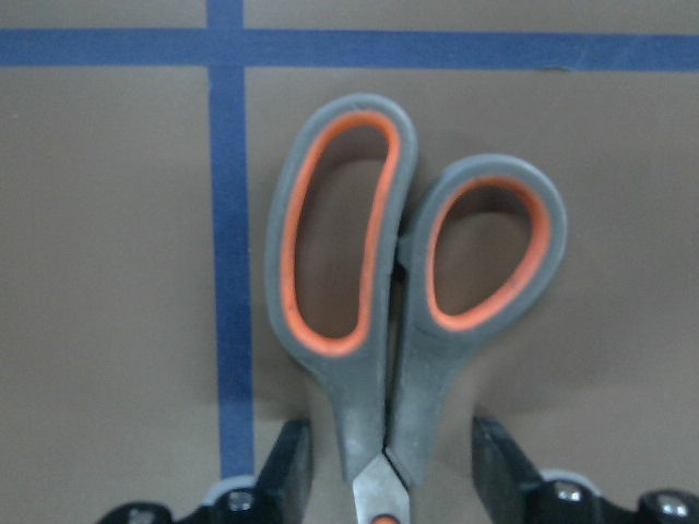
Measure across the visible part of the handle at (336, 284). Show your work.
True size ~ 3.5 cm
Endpoints: (265, 276), (389, 290)
Size in pixels = sqrt((389 - 265)**2 + (290 - 276)**2) = 125 px
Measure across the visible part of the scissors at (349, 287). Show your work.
True size ~ 6.5 cm
Endpoints: (267, 240), (468, 357)
Size in pixels = sqrt((468 - 267)**2 + (357 - 240)**2) = 233 px
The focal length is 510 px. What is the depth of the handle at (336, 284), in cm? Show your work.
Distance = focal length * true size / size in pixels = 510 * 3.5 / 125 = 14.3 cm
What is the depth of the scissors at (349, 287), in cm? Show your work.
Distance = focal length * true size / size in pixels = 510 * 6.5 / 233 = 14.2 cm
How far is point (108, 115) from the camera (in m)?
0.141
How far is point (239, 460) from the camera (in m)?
0.151
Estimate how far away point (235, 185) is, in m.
0.143
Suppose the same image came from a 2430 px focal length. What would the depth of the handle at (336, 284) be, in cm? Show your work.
Distance = focal length * true size / size in pixels = 2430 * 3.5 / 125 = 68.0 cm
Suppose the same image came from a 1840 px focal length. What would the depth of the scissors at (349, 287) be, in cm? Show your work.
Distance = focal length * true size / size in pixels = 1840 * 6.5 / 233 = 51.3 cm
